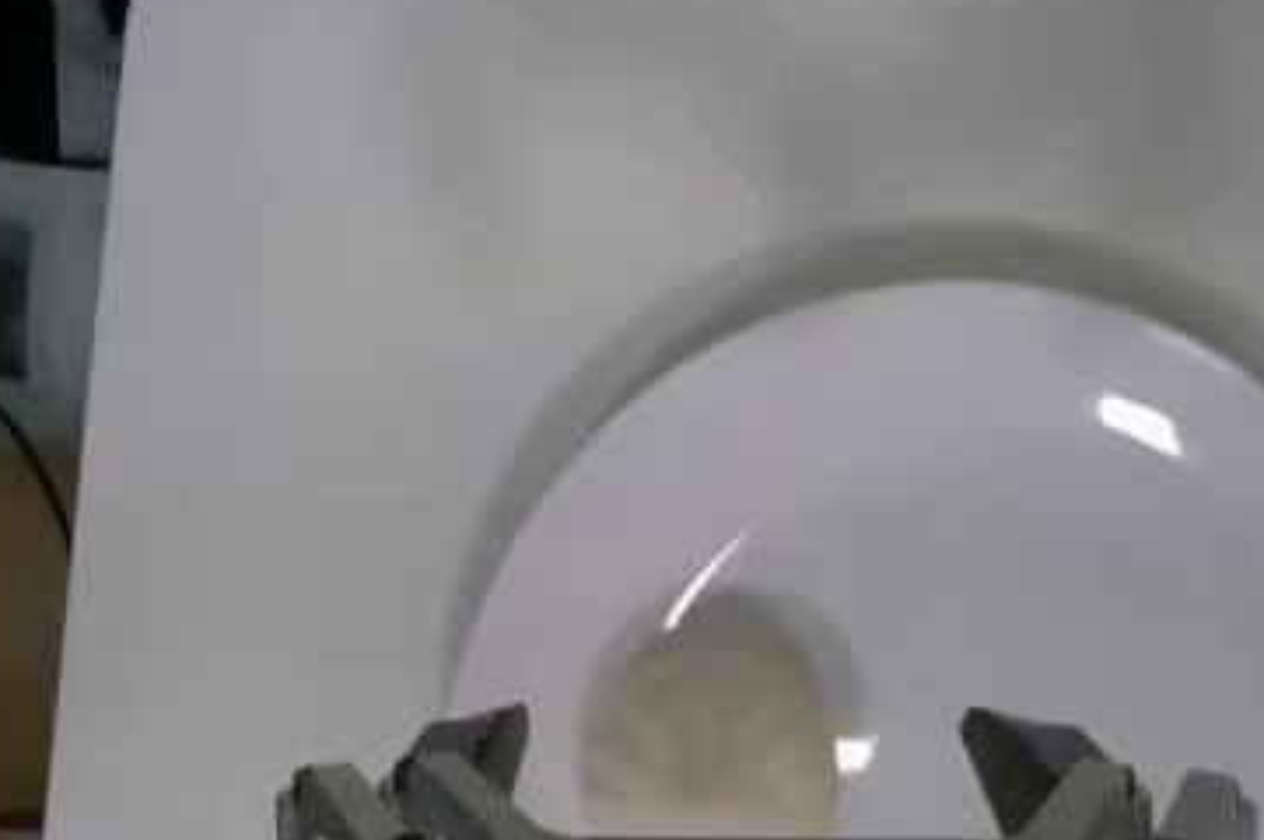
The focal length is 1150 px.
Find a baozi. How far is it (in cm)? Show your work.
Position in the image: (726, 719)
Endpoints: (582, 736), (835, 736)
Size in the image = 835 - 582 = 253 px
Actual size: about 7.9 cm
Distance = focal length * actual size / size in the image = 1150 * 7.9 / 253 = 35.9 cm
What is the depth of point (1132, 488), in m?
0.361
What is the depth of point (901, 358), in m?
0.350
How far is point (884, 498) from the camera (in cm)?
36.1
